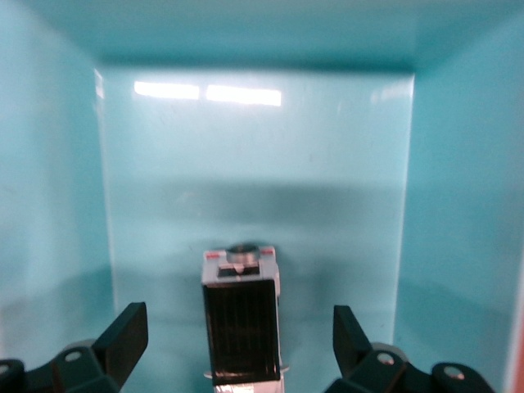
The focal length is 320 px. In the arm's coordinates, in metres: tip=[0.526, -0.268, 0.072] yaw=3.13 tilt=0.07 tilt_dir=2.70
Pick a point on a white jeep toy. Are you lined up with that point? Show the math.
White jeep toy: at (242, 323)
Going straight down, the gripper lands at: (242, 295)
Error right in the image ≈ 0.000 m
Error up in the image ≈ -0.018 m
Image right, in the arm's axes = (cos(yaw), sin(yaw)) = (cos(3.13), sin(3.13)) = (-1.000, 0.012)
Image up, in the arm's axes = (-sin(yaw), cos(yaw)) = (-0.012, -1.000)
Move = error right · image right + error up · image up = 0.000 · (-1.000, 0.012) + (-0.018) · (-0.012, -1.000) = (0.000, 0.018) m
Target = tip + move = (0.526, -0.268) + (0.000, 0.018) = (0.526, -0.250) m
Distance to move = √(0.000² + 0.018²) = 0.018 m
Lined up (within 0.02 m)? 0.018 < 0.02, so yes
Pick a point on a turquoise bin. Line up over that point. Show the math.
Turquoise bin: at (49, 164)
Going straight down, the gripper lands at: (242, 295)
Error right in the image ≈ -0.101 m
Error up in the image ≈ 0.078 m
Image right, in the arm's axes = (cos(yaw), sin(yaw)) = (cos(3.13), sin(3.13)) = (-1.000, 0.012)
Image up, in the arm's axes = (-sin(yaw), cos(yaw)) = (-0.012, -1.000)
Move = error right · image right + error up · image up = -0.101 · (-1.000, 0.012) + 0.078 · (-0.012, -1.000) = (0.100, -0.079) m
Target = tip + move = (0.526, -0.268) + (0.100, -0.079) = (0.626, -0.347) m
Distance to move = √(0.100² + (-0.079)²) = 0.127 m
Lined up before moving (within 0.02 m)? 0.127 ≥ 0.02, so no
